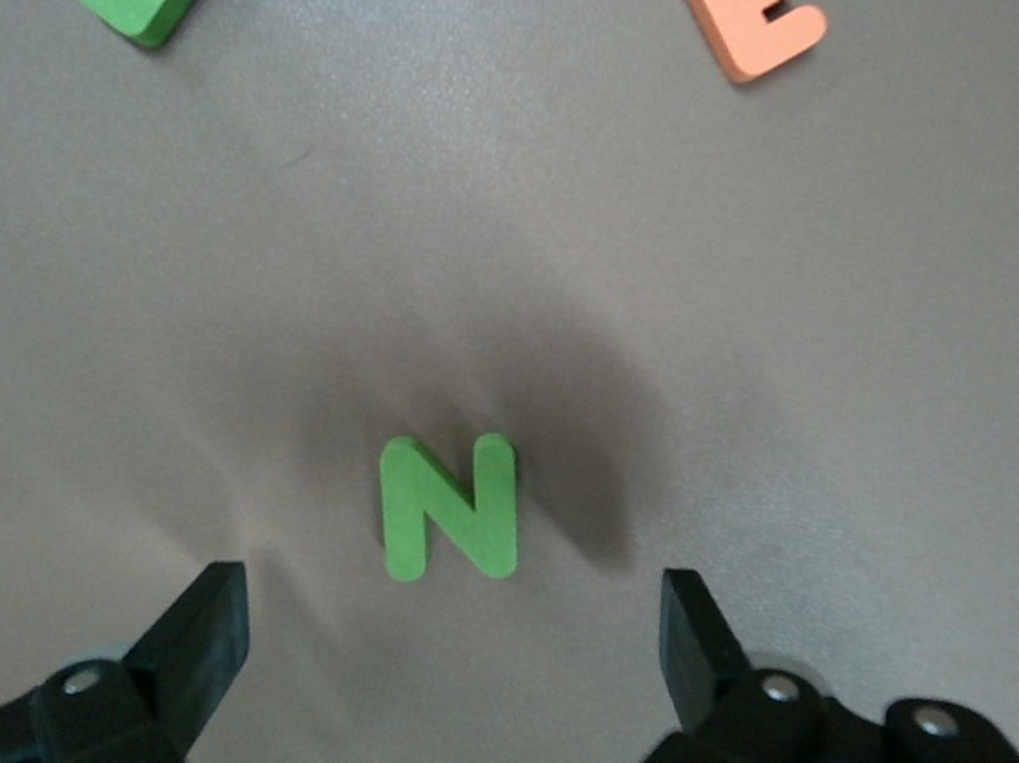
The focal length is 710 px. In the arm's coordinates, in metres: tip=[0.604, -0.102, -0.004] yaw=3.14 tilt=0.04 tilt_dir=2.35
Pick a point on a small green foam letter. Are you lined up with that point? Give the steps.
Small green foam letter: pixel (418, 491)
Spot straight below the gripper: (455, 596)
Offset right in the picture ≈ -0.007 m
Offset up in the picture ≈ 0.029 m
Picture right, in the arm's axes = (cos(yaw), sin(yaw)) = (cos(3.14), sin(3.14)) = (-1.000, 0.002)
Picture up, in the arm's axes = (-sin(yaw), cos(yaw)) = (-0.002, -1.000)
Move = offset right × picture right + offset up × picture up = -0.007 × (-1.000, 0.002) + 0.029 × (-0.002, -1.000) = (0.007, -0.029) m
Goal = tip + move = (0.604, -0.102) + (0.007, -0.029) = (0.611, -0.131) m
Length of the move = √(0.007² + (-0.029)²) = 0.030 m
Lined up (within 0.02 m)? 0.030 ≥ 0.02, so no
